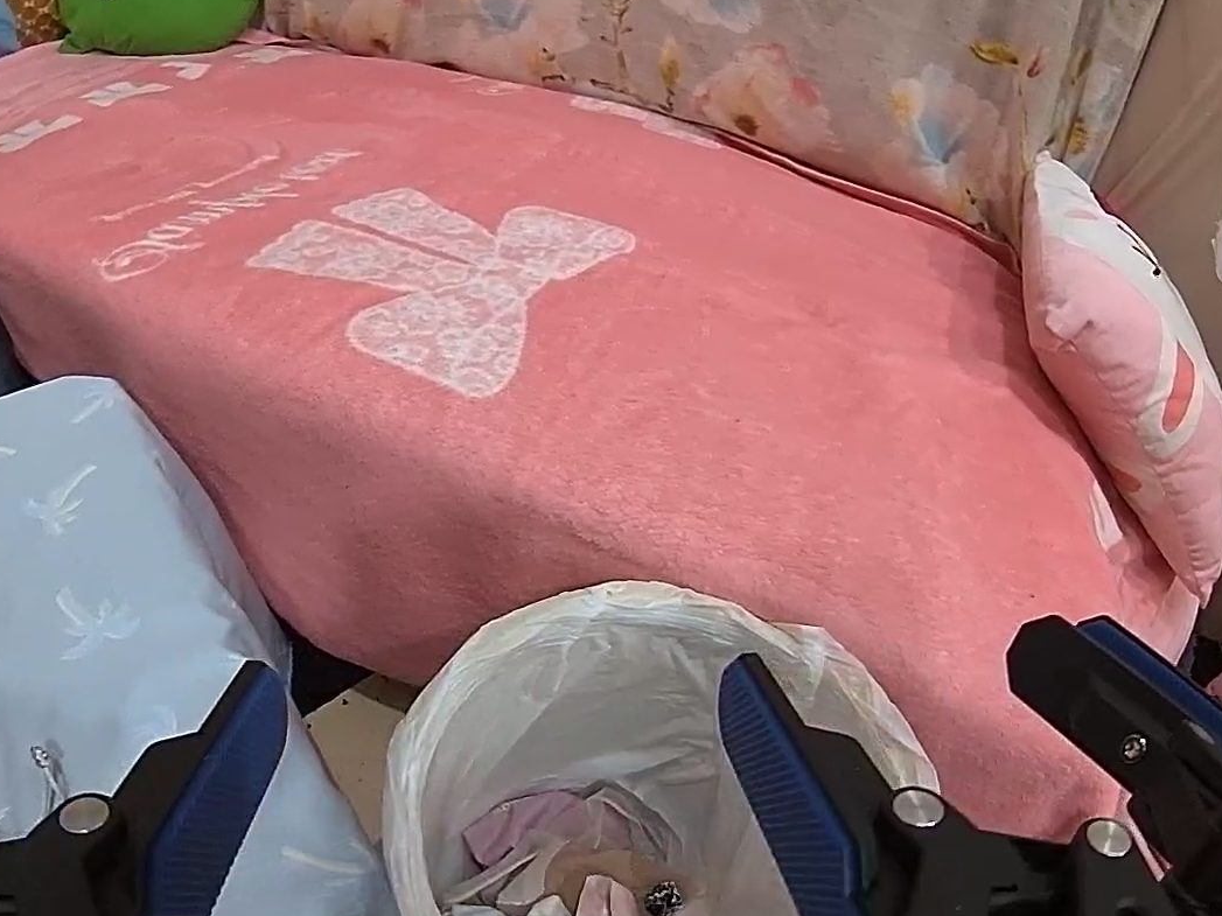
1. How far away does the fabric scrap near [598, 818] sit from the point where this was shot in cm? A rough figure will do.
45 cm
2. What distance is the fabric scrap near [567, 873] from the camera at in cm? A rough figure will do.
41 cm
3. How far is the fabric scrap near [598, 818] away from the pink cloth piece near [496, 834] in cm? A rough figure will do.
7 cm
